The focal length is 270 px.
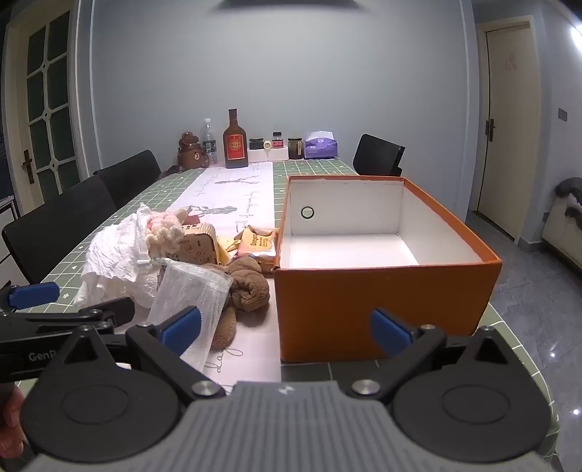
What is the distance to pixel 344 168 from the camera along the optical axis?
100.8cm

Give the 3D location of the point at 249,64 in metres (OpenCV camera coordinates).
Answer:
(-0.169, -0.830, 1.050)

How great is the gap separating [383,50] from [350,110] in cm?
38.6

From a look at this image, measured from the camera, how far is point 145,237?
12.59 inches

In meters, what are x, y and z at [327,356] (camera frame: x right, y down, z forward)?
(0.041, 0.112, 0.256)

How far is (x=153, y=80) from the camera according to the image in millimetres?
1033

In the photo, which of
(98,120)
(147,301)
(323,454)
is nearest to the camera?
(323,454)

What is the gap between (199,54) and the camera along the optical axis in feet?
3.29

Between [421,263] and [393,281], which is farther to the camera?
[421,263]

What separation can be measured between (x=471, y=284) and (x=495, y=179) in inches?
111.54

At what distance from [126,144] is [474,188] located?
10.360 feet

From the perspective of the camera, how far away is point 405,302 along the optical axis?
0.22m

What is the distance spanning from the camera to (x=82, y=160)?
1.16m

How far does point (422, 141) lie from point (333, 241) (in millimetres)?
1138

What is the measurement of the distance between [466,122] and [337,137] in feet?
2.64

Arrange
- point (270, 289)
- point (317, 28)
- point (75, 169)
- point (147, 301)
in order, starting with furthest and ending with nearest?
point (75, 169) → point (317, 28) → point (270, 289) → point (147, 301)

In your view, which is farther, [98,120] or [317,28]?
[98,120]

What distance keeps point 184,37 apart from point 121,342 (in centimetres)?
140.7

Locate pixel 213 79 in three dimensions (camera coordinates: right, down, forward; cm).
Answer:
(-33.7, -76.9, 106.7)

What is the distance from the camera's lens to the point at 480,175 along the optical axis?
2351 millimetres

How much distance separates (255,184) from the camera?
2.782ft

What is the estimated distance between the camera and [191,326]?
4.44 inches

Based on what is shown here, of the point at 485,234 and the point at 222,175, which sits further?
the point at 485,234
